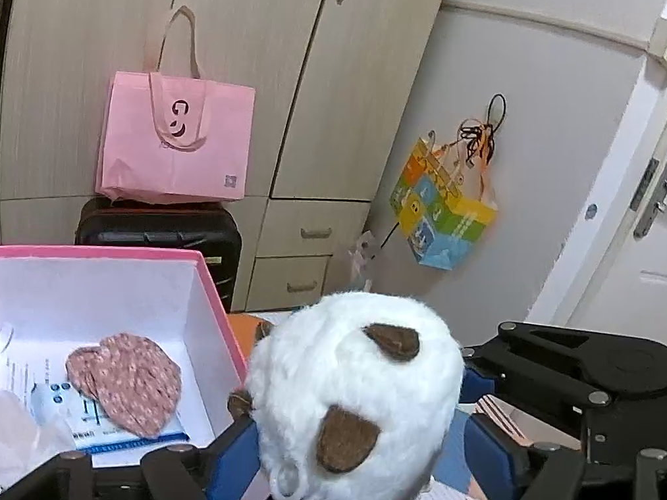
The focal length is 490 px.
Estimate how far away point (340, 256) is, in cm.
148.6
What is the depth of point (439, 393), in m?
0.14
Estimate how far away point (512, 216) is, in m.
1.04
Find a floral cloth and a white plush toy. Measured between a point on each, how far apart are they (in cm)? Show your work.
Floral cloth: pixel (125, 382), depth ~ 34.4 cm
White plush toy: pixel (349, 403), depth ~ 13.9 cm
Offset in the image plane ~ 17.9 cm
Depth offset = 34.4 - 13.9 = 20.5 cm
Distance = sqrt(offset in the image plane**2 + depth offset**2) = sqrt(17.9**2 + 20.5**2) = 27.2 cm
